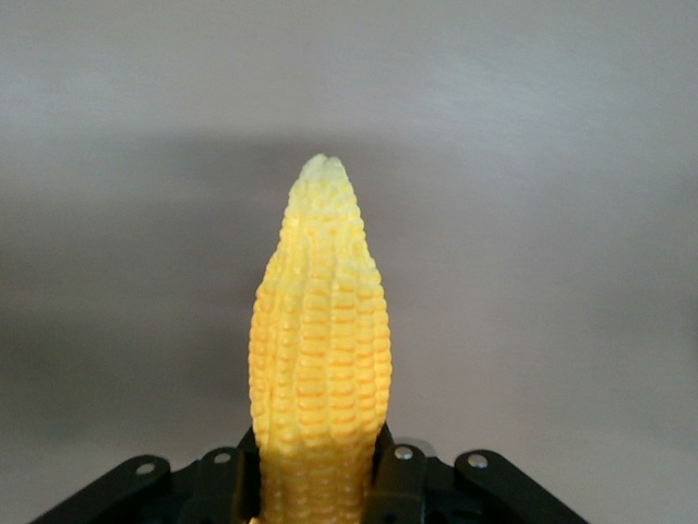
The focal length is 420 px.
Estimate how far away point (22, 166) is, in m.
0.310
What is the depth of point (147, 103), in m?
0.288
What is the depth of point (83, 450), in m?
0.393
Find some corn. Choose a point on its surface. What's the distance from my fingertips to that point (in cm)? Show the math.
Where the fingertips would meet: at (323, 417), depth ≈ 16.4 cm
Corn: at (321, 368), depth ≈ 11.6 cm
Ahead = object depth - fingertip depth = 11.6 - 16.4 = -4.8 cm
Right of the fingertips ≈ 0.2 cm
Down from the fingertips ≈ -3.1 cm
Total distance = √(ahead² + right² + down²) = √((-4.8)² + 0.2² + (-3.1)²) = 5.7 cm
